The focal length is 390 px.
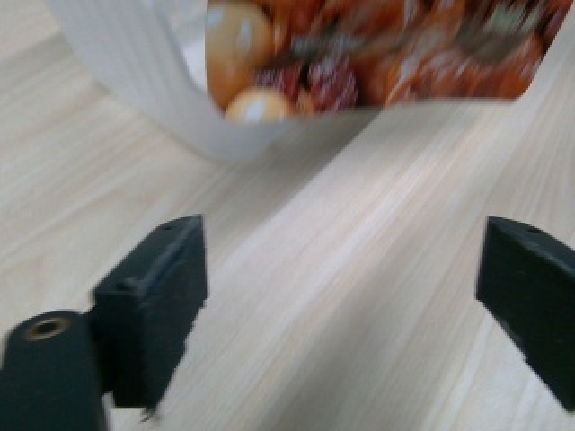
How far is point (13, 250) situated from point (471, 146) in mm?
234

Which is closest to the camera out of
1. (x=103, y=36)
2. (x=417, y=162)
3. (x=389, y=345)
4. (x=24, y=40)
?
(x=389, y=345)

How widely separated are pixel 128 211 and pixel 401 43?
0.14m

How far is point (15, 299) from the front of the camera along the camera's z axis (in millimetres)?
166

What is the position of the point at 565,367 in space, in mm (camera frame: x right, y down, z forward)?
(50, 27, 66)

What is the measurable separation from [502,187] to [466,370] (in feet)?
0.33

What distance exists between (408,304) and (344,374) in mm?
41

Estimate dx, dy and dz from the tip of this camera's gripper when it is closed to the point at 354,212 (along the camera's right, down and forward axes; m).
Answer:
(0.017, -0.009, 0.076)

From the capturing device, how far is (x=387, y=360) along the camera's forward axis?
15.1 centimetres

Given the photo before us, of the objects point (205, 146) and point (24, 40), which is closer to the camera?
point (205, 146)

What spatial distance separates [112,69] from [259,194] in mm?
97

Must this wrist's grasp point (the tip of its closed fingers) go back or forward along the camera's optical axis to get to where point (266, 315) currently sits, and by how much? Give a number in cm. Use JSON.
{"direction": "forward", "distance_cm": 4.9}

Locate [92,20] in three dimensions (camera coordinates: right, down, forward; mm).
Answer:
(-82, -83, 169)

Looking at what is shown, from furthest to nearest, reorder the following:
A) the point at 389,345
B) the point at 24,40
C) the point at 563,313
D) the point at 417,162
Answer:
the point at 24,40, the point at 417,162, the point at 389,345, the point at 563,313

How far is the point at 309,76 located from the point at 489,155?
0.13m

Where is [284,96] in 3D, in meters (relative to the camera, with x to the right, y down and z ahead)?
(-0.001, -0.043, 0.142)

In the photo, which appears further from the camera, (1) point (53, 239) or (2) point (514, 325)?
(1) point (53, 239)

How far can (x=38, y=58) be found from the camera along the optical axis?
25.5 centimetres

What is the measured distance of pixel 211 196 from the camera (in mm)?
195

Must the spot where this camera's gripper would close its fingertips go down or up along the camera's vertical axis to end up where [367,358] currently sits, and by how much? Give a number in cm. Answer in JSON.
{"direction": "down", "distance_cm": 4.8}

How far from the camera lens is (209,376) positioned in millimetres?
148

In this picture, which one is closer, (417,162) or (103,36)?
(103,36)

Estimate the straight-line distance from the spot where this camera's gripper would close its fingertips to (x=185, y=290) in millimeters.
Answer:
48

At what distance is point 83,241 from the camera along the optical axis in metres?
0.18

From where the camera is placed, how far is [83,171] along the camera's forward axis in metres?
0.20

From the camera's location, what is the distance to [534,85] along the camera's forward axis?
24.3cm

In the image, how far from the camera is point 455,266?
172mm
